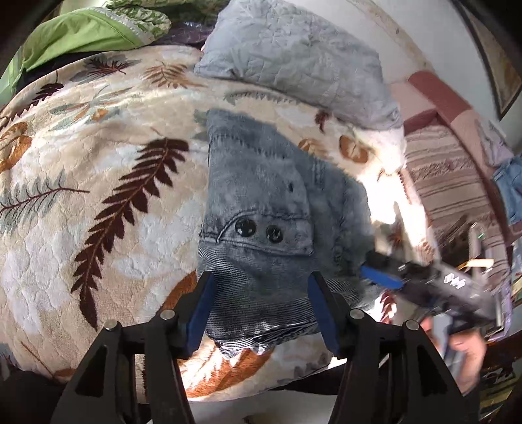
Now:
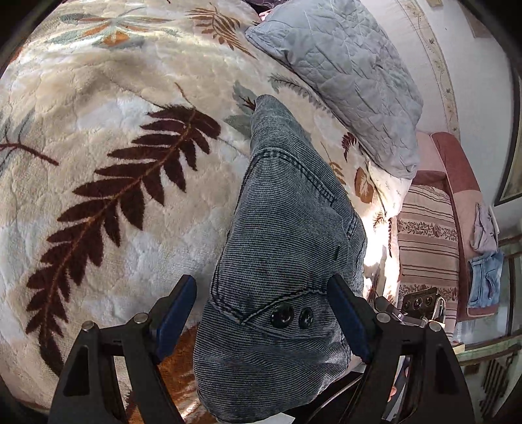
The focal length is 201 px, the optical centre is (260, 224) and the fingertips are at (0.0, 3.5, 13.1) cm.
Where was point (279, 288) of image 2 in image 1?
[236, 207]
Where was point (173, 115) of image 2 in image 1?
[154, 147]
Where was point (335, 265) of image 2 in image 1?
[294, 196]
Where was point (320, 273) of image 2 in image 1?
[279, 202]
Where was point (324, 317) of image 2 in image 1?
[295, 235]
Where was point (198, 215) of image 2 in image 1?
[185, 198]
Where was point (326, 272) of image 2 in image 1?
[285, 202]
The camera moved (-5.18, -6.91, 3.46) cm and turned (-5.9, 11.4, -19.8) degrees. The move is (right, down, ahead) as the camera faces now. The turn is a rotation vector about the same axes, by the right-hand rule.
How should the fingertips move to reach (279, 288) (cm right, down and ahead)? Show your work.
Match in image 1: (236, 207)
Lens distortion: small
Without the rotation = (236, 207) rotated by (5.9, -11.4, 19.8) degrees = (205, 170)
Shift in y = 170 - 288 = -118 px
Pixels from centre = 170 - 224 = -54 px
Depth = (focal length * move down - pixels from centre * move ahead) / shift = (201 * (-6.91) - (-54) * 3.46) / (-118) = (-1388.91 - (-186.84)) / (-118) = -1202.07 / (-118) = 10.2 cm
Right of the camera ~ 1.0 cm
Down from the camera ~ 3.4 cm
Offset = (right, down, depth) - fingertips = (1.0, 3.4, 10.2) - (0.0, 3.5, 13.1) = (1.0, -0.1, -2.9) cm
Between the fingers? maybe
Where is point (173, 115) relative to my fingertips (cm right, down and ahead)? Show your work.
Match in image 1: (154, 147)
Lens distortion: too large to triangulate
Depth ~ 13.0 cm
Right of the camera ~ -6.8 cm
Down from the camera ~ -8.5 cm
Offset = (right, down, depth) - fingertips = (-6.8, -8.5, 13.0) - (0.0, 3.5, 13.1) = (-6.8, -12.0, -0.1) cm
Between the fingers? no
